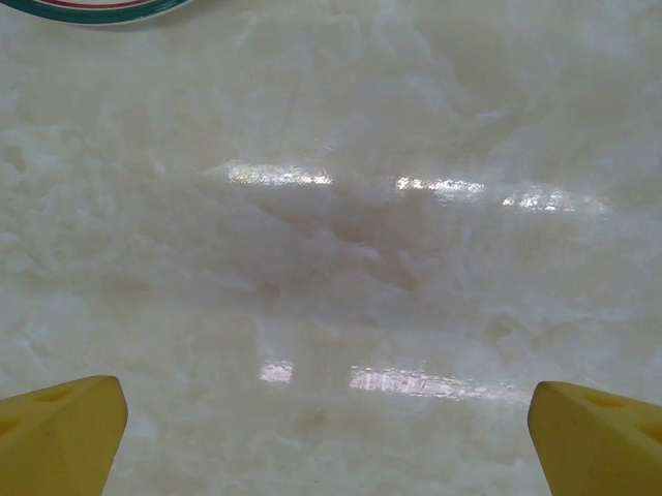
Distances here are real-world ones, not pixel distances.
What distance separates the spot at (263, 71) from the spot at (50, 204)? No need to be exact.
About 13 cm

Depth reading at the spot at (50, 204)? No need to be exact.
About 21 cm

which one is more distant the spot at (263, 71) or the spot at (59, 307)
The spot at (59, 307)

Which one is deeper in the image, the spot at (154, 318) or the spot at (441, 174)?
The spot at (154, 318)

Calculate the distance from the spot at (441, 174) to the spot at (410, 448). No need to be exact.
About 16 cm

